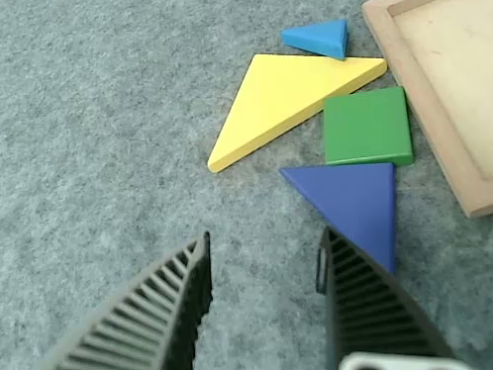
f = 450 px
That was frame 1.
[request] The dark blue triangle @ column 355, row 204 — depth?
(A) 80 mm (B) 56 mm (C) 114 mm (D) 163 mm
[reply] D
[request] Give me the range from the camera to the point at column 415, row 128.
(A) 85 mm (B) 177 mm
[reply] B
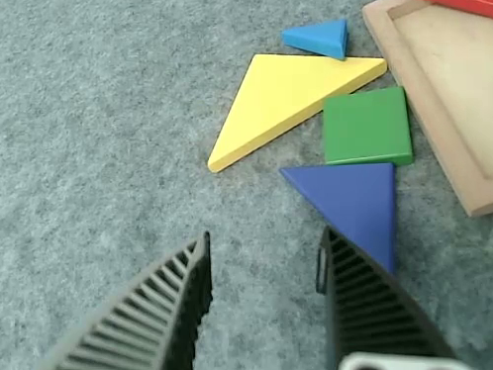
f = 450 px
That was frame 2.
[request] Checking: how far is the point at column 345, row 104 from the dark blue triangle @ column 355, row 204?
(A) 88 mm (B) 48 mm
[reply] B
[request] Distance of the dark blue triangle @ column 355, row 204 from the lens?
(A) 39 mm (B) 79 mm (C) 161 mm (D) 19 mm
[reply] C
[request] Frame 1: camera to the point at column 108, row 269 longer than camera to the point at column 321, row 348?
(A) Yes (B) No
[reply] A
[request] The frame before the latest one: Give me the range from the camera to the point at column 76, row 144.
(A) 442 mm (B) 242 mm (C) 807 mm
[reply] B
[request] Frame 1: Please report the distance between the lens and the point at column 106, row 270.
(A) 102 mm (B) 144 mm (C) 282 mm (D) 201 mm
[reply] D
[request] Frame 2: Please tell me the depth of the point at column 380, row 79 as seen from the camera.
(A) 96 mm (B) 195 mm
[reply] B
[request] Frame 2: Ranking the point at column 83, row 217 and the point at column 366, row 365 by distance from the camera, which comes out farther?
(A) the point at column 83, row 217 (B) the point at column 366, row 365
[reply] A
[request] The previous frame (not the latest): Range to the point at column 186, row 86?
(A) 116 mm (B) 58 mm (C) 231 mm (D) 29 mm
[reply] C
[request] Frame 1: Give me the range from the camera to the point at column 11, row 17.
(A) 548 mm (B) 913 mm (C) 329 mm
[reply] C
